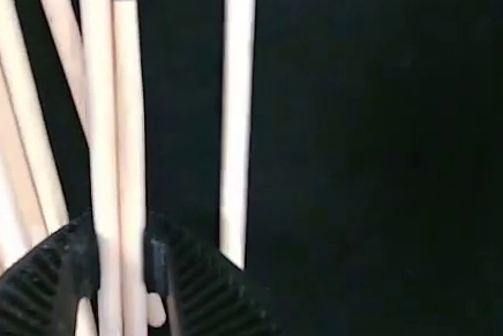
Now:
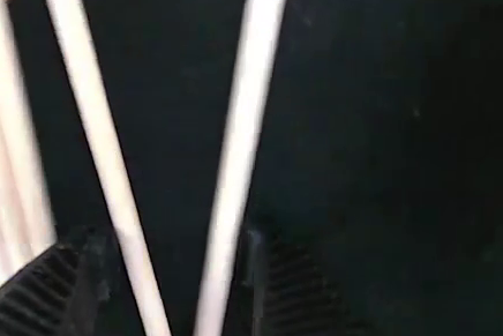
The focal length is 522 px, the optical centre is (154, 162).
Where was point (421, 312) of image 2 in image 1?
[412, 265]
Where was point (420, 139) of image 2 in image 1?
[392, 96]
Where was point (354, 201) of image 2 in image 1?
[340, 158]
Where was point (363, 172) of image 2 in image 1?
[346, 130]
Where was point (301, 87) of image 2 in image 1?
[285, 54]
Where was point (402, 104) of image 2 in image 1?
[372, 65]
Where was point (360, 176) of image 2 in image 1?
[343, 133]
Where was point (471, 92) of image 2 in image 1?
[431, 51]
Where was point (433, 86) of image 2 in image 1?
[397, 47]
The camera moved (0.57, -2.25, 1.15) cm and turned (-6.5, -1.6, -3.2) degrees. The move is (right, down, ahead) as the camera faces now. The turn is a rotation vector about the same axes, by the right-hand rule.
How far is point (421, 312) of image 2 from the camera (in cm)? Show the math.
Same point in image 1: (412, 265)
Lens distortion: small
Without the rotation = (412, 265) rotated by (6.5, 1.6, 3.2) degrees = (421, 220)
Shift in y = 220 - 312 = -92 px
Pixels from centre = 220 - 162 = 58 px
Depth = (focal length * move down - pixels from centre * move ahead) / shift = (522 * (-2.25) - 58 * 1.15) / (-92) = (-1174.5 - 66.7) / (-92) = -1241.2 / (-92) = 13.5 cm
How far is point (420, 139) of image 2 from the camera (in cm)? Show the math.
Same point in image 1: (392, 96)
Lens distortion: small
Without the rotation = (392, 96) rotated by (6.5, 1.6, 3.2) degrees = (420, 48)
Shift in y = 48 - 139 = -91 px
Pixels from centre = 48 - 162 = -114 px
Depth = (focal length * move down - pixels from centre * move ahead) / shift = (522 * (-2.25) - (-114) * 1.15) / (-91) = (-1174.5 - (-131.1)) / (-91) = -1043.4 / (-91) = 11.5 cm
